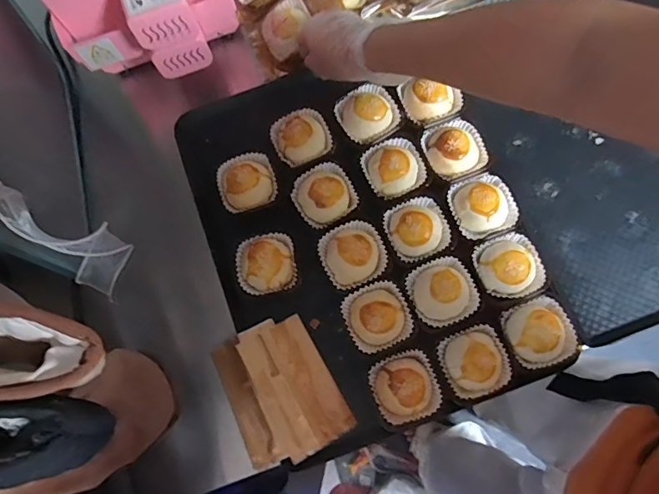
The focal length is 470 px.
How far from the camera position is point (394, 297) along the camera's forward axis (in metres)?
0.510

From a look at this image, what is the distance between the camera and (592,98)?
0.905 ft

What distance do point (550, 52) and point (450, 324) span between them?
0.293 metres

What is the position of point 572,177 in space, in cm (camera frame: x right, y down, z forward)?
(29.4, -8.4, 56.4)

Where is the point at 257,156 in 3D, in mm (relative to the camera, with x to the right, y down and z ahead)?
(-86, -108, 560)

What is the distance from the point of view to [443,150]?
535 mm

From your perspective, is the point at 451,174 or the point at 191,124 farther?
the point at 191,124

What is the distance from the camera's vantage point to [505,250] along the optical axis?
506 millimetres

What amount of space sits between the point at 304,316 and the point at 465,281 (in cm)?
18.4

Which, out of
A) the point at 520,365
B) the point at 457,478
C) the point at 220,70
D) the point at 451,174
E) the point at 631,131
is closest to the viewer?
the point at 631,131

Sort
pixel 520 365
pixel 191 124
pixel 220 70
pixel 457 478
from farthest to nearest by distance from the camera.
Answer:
pixel 457 478 → pixel 220 70 → pixel 191 124 → pixel 520 365

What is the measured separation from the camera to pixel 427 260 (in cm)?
51.8

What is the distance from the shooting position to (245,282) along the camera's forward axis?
52.6 centimetres

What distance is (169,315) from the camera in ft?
2.839

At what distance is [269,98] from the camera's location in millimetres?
601

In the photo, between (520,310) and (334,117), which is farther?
(334,117)

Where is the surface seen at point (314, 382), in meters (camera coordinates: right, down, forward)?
(-0.016, 0.150, 0.519)

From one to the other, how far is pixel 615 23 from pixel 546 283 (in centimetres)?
31.0

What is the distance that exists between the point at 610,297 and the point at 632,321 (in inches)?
1.34

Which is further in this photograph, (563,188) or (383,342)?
(563,188)

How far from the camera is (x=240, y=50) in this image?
67.3 cm

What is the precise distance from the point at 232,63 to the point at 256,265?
1.133 ft

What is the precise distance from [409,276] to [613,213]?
0.259 m
